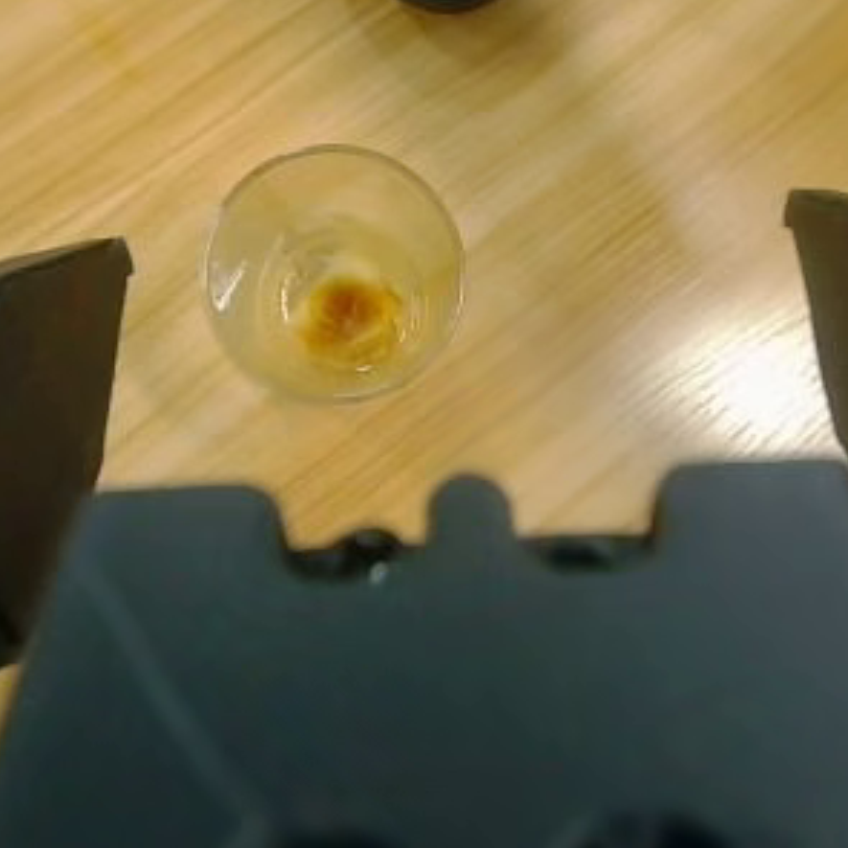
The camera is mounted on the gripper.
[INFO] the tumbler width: 9.4 centimeters.
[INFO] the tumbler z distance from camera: 31.4 centimeters.
